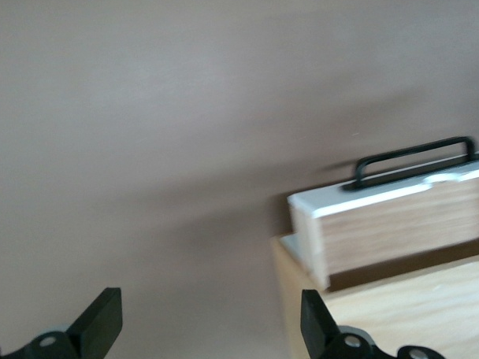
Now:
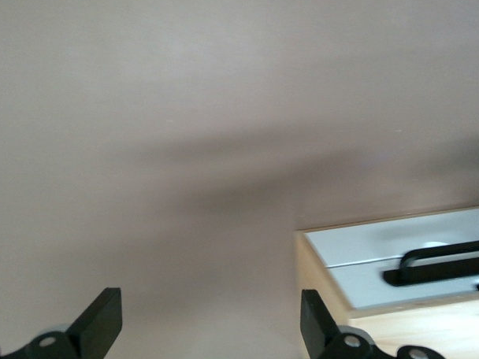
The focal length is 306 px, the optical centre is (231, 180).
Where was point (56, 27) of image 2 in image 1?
[17, 60]
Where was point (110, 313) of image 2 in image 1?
on the gripper
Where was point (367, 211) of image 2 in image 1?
hidden
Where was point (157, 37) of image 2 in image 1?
[115, 64]
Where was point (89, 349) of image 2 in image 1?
on the gripper
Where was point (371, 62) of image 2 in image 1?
[314, 75]
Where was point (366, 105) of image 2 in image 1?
[315, 113]
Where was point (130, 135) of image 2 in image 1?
[94, 157]
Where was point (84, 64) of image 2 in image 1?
[46, 93]
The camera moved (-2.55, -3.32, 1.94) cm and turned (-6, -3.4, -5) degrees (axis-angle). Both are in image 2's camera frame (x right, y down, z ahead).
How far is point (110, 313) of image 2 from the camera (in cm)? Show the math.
Match in image 1: it moves with the camera, so can't triangulate
Depth by eye ≈ 13.7 cm
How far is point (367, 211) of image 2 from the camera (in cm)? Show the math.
Match in image 1: hidden, so can't triangulate
Depth by eye ≈ 51.5 cm
